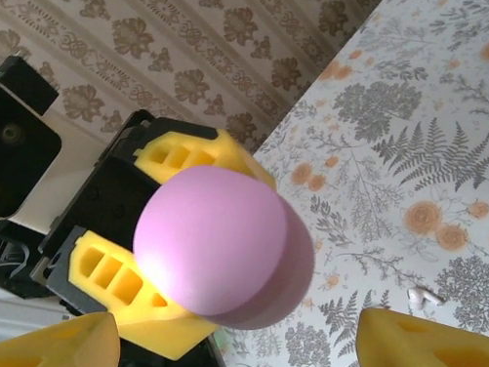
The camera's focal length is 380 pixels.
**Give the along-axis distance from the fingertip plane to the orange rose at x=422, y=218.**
About 30.6 cm.

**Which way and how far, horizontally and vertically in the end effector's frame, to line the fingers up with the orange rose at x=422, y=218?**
Right: 21.8 cm, down: 14.8 cm.

